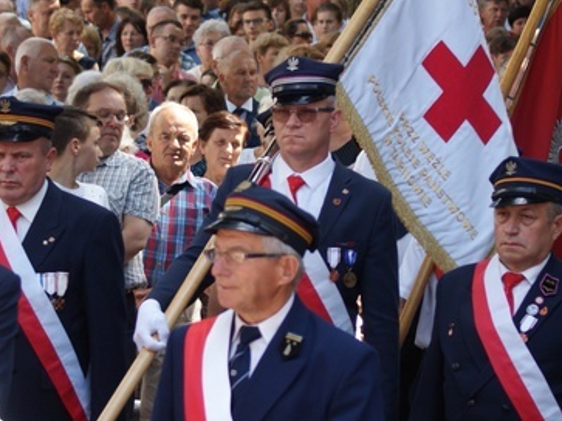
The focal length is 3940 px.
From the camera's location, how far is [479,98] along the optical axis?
14.5 m

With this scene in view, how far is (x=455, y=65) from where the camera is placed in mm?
14562

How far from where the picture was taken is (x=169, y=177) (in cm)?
1770

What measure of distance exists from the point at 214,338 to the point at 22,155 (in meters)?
3.72

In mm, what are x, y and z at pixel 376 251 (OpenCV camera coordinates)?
(315, 135, 12942)

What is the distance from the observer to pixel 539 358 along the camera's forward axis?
12.1 metres

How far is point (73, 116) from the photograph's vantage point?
15.2m

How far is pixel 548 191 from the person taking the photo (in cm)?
1237

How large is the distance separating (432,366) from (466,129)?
2.06 m

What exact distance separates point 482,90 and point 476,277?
212 centimetres

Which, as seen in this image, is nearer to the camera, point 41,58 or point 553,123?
point 553,123

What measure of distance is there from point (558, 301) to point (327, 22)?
677 inches

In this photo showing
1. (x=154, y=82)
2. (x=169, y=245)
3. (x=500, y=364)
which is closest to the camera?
(x=500, y=364)

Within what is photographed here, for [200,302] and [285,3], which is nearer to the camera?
[200,302]

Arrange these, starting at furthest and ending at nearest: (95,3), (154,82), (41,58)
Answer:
(95,3)
(154,82)
(41,58)

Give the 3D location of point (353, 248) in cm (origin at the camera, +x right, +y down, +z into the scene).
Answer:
(24, 12, 1289)

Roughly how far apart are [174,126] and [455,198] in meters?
3.35

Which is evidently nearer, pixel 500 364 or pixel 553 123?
pixel 500 364

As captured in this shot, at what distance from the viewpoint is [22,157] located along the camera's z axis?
13350mm

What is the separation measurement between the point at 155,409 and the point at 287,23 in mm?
19657

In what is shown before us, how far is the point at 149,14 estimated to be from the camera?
95.8 ft

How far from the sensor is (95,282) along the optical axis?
43.6 feet

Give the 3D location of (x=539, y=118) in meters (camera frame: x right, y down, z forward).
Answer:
(1.04, -0.37, 15.89)
